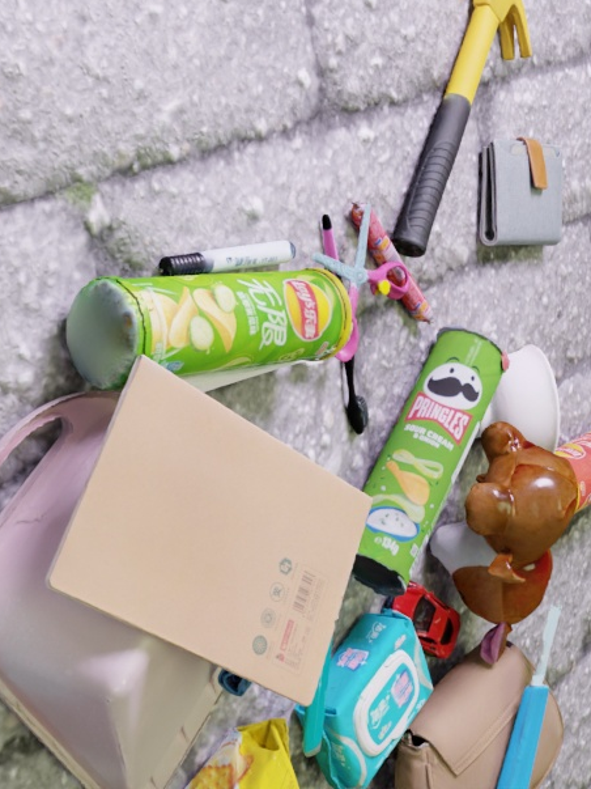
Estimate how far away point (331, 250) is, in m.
0.976
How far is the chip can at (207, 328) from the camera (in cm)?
82.2
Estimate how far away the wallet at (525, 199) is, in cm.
118.0
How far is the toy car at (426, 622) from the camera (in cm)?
108.5
